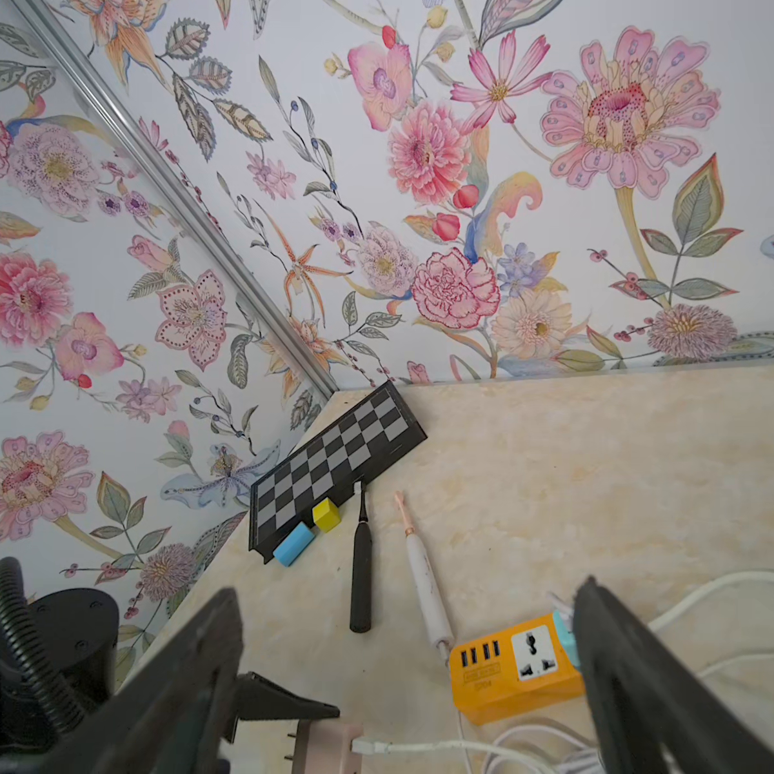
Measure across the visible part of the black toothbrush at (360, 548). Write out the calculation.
Actual size ~ 20.9 cm
Edge pixels: (360, 632), (361, 482)
Apparent size = sqrt((361 - 360)**2 + (632 - 482)**2) = 150 px
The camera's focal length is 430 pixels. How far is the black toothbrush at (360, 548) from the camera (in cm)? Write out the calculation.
Depth = focal length * actual size / apparent size = 430 * 20.9 / 150 = 59.9 cm
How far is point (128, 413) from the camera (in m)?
0.744
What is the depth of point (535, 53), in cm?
42.0
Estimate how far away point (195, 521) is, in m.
0.807
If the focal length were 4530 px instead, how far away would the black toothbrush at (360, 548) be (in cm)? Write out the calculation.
Depth = focal length * actual size / apparent size = 4530 * 20.9 / 150 = 631.2 cm
